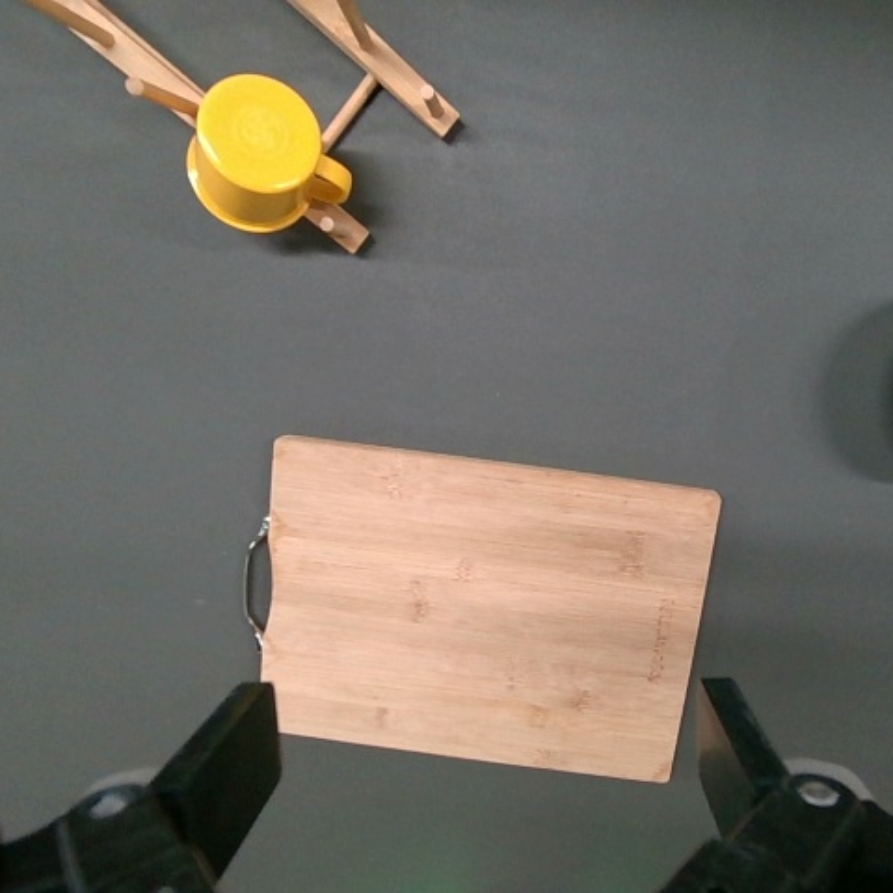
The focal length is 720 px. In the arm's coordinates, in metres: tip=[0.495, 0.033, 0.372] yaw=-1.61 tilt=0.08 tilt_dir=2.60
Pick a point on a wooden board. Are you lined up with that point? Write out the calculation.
Wooden board: pixel (475, 609)
Going straight down, the gripper lands at: (541, 459)
Gap right in the image ≈ -0.052 m
Gap up in the image ≈ -0.113 m
Image right, in the arm's axes = (cos(yaw), sin(yaw)) = (cos(-1.61), sin(-1.61)) = (-0.039, -0.999)
Image up, in the arm's axes = (-sin(yaw), cos(yaw)) = (0.999, -0.039)
Move = gap right × image right + gap up × image up = -0.052 × (-0.039, -0.999) + (-0.113) × (0.999, -0.039) = (-0.111, 0.056) m
Target = tip + move = (0.495, 0.033) + (-0.111, 0.056) = (0.384, 0.089) m
Distance to move = √((-0.111)² + 0.056²) = 0.124 m
Lined up (within 0.02 m)? 0.124 ≥ 0.02, so no
